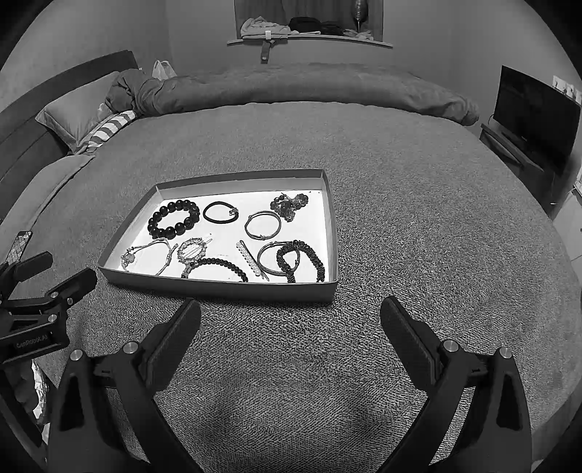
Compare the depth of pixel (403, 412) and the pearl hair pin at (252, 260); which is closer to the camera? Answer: Pixel (403, 412).
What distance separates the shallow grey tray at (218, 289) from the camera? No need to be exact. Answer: Roughly 20 cm.
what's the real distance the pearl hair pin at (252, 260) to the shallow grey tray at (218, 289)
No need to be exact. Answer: Roughly 6 cm.
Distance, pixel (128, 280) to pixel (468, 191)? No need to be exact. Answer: Roughly 55 cm.
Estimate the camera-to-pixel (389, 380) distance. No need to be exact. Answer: Roughly 16 cm.
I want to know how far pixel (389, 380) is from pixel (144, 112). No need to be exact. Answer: Roughly 129 cm.
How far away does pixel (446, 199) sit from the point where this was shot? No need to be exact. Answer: Roughly 30 cm.
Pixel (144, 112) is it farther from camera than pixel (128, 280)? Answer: Yes.
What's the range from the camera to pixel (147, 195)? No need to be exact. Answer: Roughly 32 cm.
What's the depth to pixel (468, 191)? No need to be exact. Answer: Roughly 31 cm.
